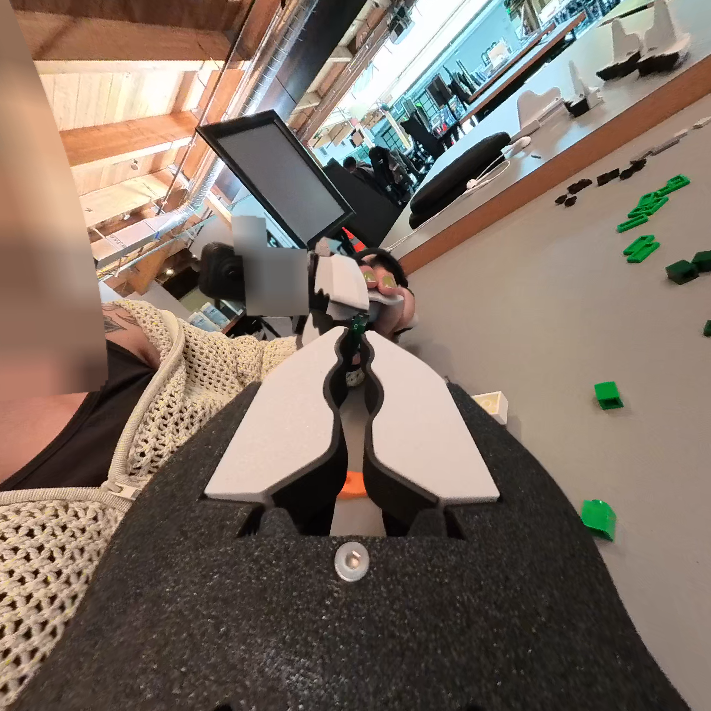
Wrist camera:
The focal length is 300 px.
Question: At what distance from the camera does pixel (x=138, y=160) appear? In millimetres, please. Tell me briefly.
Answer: About 4729 mm.

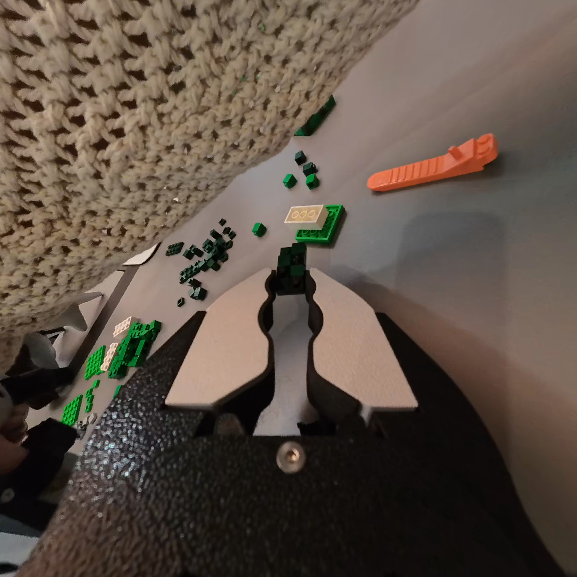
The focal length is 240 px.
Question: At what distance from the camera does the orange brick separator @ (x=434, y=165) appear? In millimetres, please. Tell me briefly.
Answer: About 155 mm.

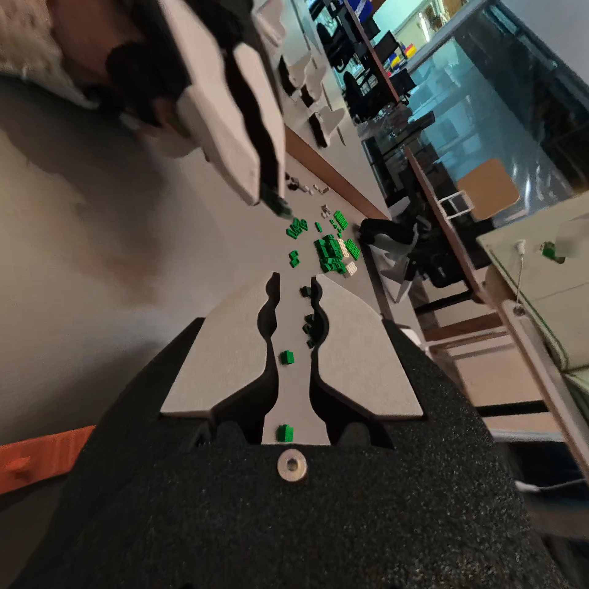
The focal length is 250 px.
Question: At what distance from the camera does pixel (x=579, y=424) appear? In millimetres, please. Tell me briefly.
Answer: About 274 mm.

